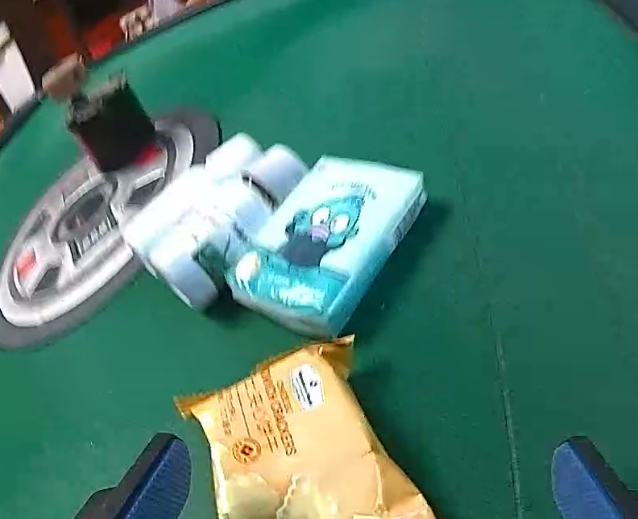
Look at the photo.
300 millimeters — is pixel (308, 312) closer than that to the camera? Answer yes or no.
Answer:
yes
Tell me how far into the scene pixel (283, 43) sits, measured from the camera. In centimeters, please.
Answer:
about 40.3 centimeters
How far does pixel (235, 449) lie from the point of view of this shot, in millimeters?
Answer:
about 135 millimeters
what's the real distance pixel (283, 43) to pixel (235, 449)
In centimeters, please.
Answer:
about 36.1 centimeters
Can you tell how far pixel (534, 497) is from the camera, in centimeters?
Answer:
about 12.1 centimeters
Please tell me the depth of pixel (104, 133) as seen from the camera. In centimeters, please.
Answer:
about 32.6 centimeters
